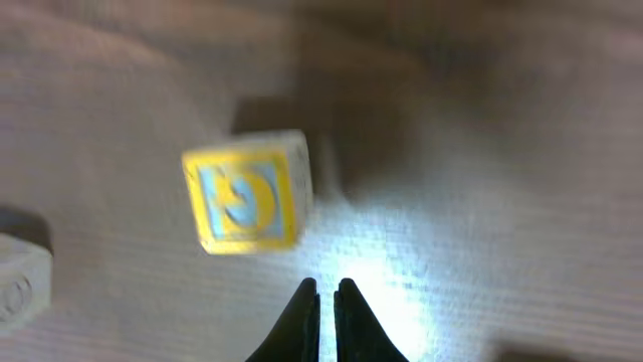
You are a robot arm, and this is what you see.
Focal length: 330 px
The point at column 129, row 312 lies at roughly 6 in from the camera.
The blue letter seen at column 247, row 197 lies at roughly 4 in from the camera.
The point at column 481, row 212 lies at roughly 5 in from the camera.
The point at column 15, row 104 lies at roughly 5 in from the camera.
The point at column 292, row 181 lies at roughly 4 in from the camera.
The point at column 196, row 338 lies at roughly 6 in from the camera.
